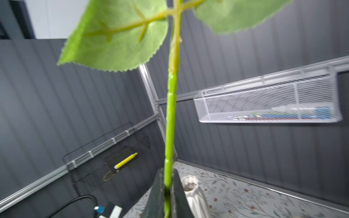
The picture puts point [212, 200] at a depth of 582 mm.
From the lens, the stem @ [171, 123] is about 71 mm away.
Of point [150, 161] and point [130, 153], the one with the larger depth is point [150, 161].
